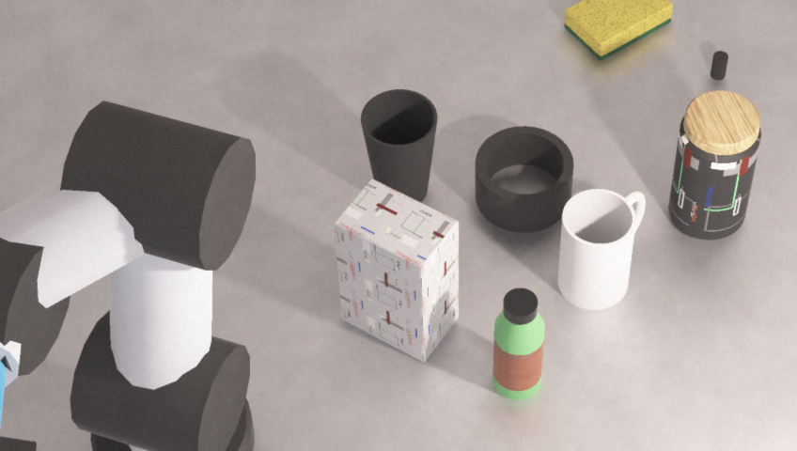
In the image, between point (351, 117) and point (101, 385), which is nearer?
point (101, 385)

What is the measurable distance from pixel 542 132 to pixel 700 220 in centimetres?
17.6

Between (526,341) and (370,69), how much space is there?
438 mm

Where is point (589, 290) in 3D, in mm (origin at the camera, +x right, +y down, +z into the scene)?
(176, 60, 1683)

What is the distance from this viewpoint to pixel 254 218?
1.784 metres

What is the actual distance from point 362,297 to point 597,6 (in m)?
0.459

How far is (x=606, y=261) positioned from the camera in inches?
64.87

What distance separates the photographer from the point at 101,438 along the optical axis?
5.231 feet

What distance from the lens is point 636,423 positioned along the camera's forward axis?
1630 millimetres

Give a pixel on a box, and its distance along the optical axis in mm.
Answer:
[398,269], 1583 mm

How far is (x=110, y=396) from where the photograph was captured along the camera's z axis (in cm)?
151.0

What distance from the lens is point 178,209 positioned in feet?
4.488

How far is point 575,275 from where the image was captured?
5.497 ft

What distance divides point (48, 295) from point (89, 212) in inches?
2.85

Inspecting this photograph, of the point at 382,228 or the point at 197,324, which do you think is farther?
the point at 382,228

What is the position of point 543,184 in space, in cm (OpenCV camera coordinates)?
(14.3, -4.0, 180.0)

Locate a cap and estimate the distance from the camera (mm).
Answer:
(719, 65), 1860 mm

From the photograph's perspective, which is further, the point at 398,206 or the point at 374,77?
the point at 374,77

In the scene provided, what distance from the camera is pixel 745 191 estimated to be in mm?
1706
